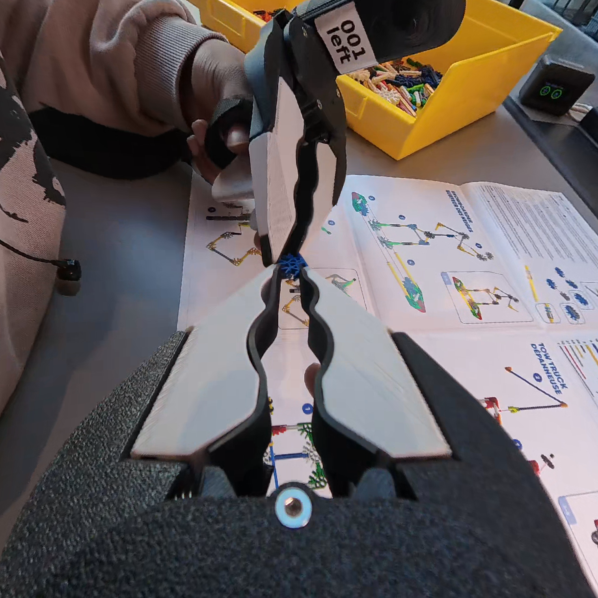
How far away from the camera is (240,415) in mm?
70

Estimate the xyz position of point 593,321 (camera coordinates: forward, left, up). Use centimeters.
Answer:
(28.2, -25.6, -2.0)

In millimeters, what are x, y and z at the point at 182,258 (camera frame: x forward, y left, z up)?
(244, 91, 31)

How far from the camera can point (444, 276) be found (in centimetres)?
28.2

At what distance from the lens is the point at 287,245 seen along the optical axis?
171 mm

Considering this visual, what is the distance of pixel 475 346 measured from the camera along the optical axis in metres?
0.246

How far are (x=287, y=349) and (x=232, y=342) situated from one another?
12.8 centimetres

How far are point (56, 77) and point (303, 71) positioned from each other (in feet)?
0.721

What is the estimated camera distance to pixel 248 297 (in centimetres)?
11.1

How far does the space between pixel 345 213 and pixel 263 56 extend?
16.2cm

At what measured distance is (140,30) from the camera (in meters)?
0.237

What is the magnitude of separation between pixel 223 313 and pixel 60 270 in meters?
0.170

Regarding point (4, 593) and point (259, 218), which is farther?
point (259, 218)

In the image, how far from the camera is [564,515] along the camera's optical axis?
18.8 cm

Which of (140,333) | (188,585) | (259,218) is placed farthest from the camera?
(140,333)

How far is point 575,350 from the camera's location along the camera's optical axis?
26.2 cm

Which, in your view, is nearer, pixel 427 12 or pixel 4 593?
pixel 4 593

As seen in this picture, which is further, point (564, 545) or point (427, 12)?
point (427, 12)

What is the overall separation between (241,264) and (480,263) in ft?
0.718

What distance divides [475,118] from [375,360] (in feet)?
1.654

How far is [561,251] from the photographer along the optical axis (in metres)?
0.331

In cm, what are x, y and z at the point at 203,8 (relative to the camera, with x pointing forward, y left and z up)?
(46.5, 14.0, 41.9)

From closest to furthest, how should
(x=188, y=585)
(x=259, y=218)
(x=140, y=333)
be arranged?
(x=188, y=585)
(x=259, y=218)
(x=140, y=333)
